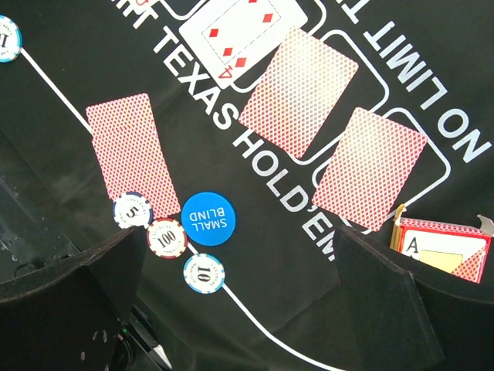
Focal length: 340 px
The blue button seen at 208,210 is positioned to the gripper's left.
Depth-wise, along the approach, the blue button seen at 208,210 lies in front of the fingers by 10 centimetres.
